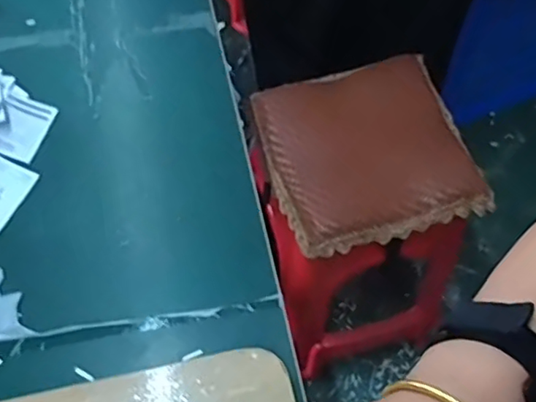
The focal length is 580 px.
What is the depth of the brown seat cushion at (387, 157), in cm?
84.2
